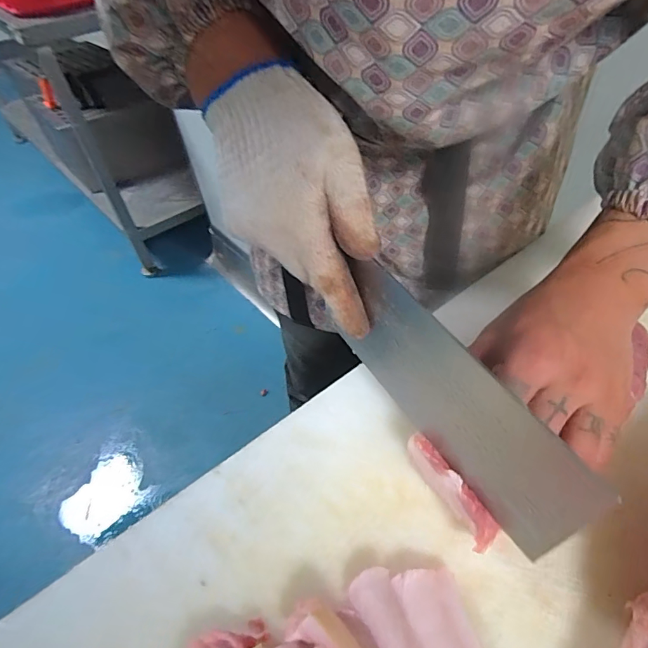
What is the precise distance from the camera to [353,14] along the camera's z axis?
21.5 cm

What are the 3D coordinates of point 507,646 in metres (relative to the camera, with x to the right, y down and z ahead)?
(0.108, 0.190, 0.240)

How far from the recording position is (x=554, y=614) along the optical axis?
248 millimetres

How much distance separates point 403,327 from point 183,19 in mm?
228

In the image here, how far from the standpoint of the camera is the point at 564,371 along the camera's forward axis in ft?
0.797

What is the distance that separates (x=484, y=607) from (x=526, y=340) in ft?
0.548

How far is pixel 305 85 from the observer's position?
0.280 metres

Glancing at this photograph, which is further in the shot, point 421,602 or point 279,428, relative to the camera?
point 279,428

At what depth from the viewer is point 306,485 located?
324 mm

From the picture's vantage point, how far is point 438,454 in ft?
0.933

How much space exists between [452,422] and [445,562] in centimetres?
9.6

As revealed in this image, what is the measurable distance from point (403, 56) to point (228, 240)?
138.3cm

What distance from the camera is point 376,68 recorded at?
24.3 centimetres

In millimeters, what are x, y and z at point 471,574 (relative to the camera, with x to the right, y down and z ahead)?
(95, 162, 268)

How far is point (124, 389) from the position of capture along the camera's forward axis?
144.5 centimetres

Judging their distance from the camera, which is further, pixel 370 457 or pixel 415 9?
pixel 370 457

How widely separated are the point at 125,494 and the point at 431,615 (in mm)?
1119

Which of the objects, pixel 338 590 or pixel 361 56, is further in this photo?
pixel 338 590

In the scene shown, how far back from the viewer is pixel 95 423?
4.448 feet

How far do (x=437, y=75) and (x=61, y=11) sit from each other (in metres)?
1.461

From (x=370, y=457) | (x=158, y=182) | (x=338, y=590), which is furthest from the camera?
(x=158, y=182)

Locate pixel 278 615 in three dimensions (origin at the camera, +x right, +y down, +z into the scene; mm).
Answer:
(-28, 182, 265)

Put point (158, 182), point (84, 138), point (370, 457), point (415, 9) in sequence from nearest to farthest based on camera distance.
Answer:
1. point (415, 9)
2. point (370, 457)
3. point (84, 138)
4. point (158, 182)
